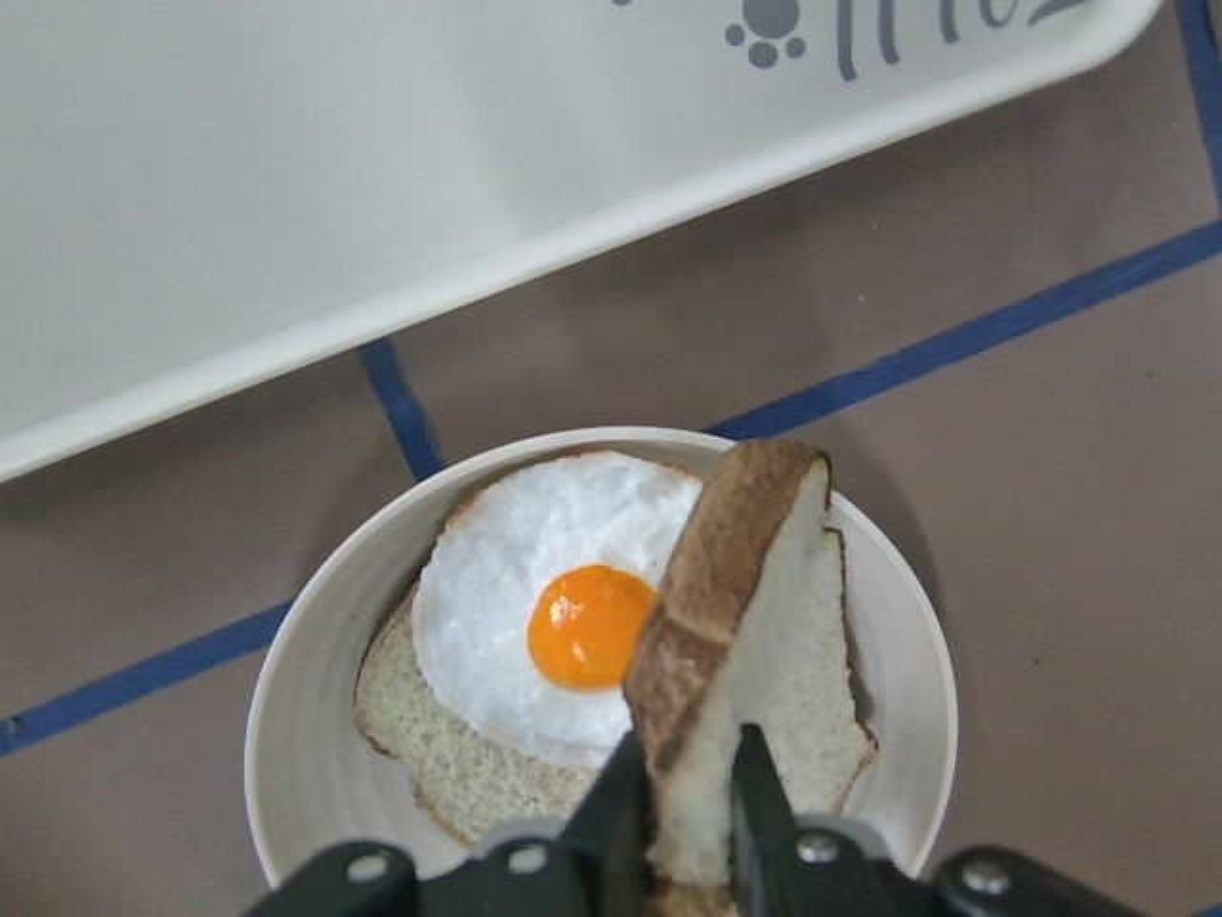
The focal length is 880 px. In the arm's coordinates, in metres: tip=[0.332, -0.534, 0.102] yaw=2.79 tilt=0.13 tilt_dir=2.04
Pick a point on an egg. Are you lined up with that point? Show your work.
Egg: pixel (575, 610)
Spot straight below the gripper: (682, 784)
Error right in the picture ≈ -0.015 m
Error up in the picture ≈ 0.009 m
Picture right, in the arm's axes = (cos(yaw), sin(yaw)) = (cos(2.79), sin(2.79)) = (-0.939, 0.344)
Picture up, in the arm's axes = (-sin(yaw), cos(yaw)) = (-0.344, -0.939)
Move = error right × picture right + error up × picture up = -0.015 × (-0.939, 0.344) + 0.009 × (-0.344, -0.939) = (0.011, -0.014) m
New position = tip + move = (0.332, -0.534) + (0.011, -0.014) = (0.343, -0.548) m
Length of the move = √(0.011² + (-0.014)²) = 0.018 m
Lined up (within 0.02 m)? 0.018 < 0.02, so yes
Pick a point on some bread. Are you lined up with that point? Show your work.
Bread: pixel (736, 650)
Spot straight below the gripper: (682, 784)
Error right in the picture ≈ 0.007 m
Error up in the picture ≈ 0.030 m
Picture right, in the arm's axes = (cos(yaw), sin(yaw)) = (cos(2.79), sin(2.79)) = (-0.939, 0.344)
Picture up, in the arm's axes = (-sin(yaw), cos(yaw)) = (-0.344, -0.939)
Move = error right × picture right + error up × picture up = 0.007 × (-0.939, 0.344) + 0.030 × (-0.344, -0.939) = (-0.017, -0.026) m
New position = tip + move = (0.332, -0.534) + (-0.017, -0.026) = (0.315, -0.560) m
Length of the move = √((-0.017)² + (-0.026)²) = 0.031 m
Lined up (within 0.02 m)? 0.031 ≥ 0.02, so no
